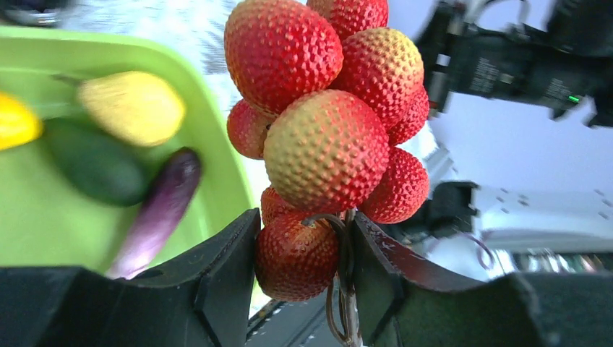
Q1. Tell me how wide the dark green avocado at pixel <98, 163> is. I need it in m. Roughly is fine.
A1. 0.05 m

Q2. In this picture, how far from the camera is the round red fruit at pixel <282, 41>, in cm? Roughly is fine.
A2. 9 cm

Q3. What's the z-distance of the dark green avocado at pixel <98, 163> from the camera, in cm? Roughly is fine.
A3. 26 cm

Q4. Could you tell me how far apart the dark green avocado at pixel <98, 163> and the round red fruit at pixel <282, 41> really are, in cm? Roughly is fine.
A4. 24 cm

